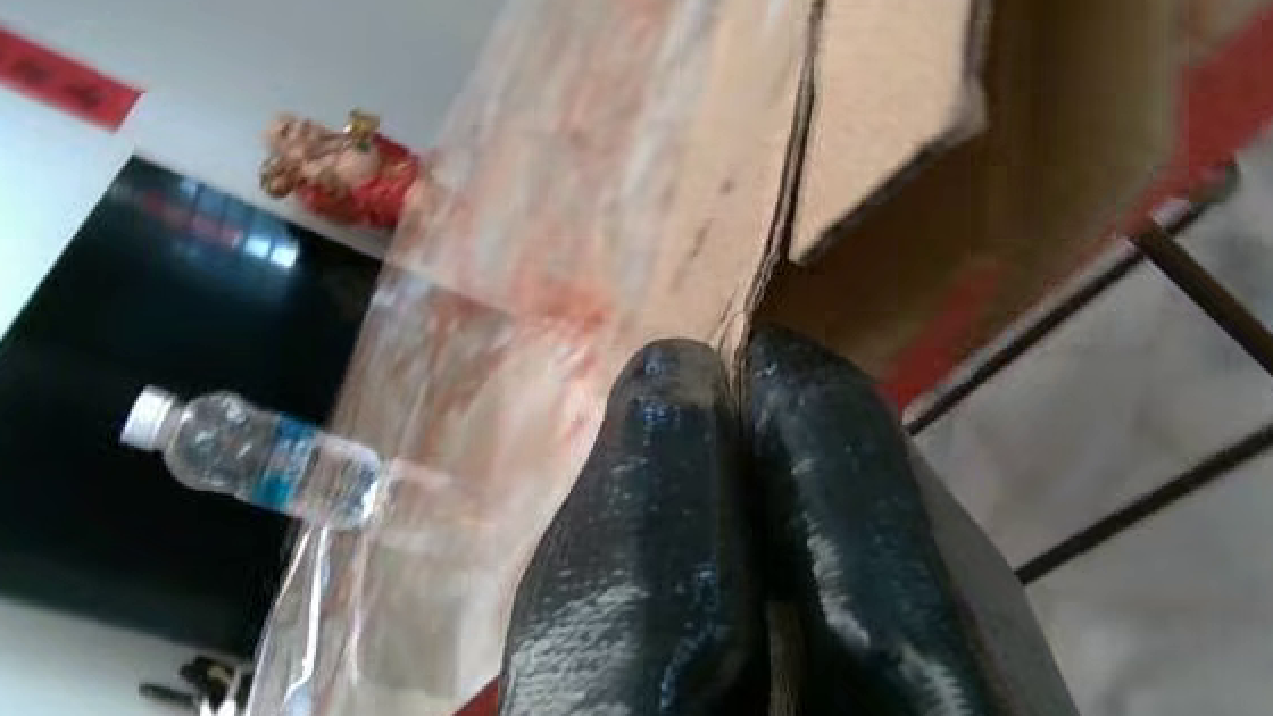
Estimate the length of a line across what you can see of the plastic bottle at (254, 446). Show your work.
Physical span ≈ 5.6 cm
Opposite edges: (239, 499), (265, 409)
Apparent span = sqrt((265 - 239)^2 + (499 - 409)^2) = 94 px
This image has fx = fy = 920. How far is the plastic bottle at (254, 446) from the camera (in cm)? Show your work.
Distance from the camera = focal length * physical span / apparent span = 920 * 5.6 / 94 = 54.8 cm
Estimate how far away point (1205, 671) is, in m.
0.82
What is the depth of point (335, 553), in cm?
55.7
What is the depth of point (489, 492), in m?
0.31
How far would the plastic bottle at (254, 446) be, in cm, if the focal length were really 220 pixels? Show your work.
Distance from the camera = focal length * physical span / apparent span = 220 * 5.6 / 94 = 13.1 cm
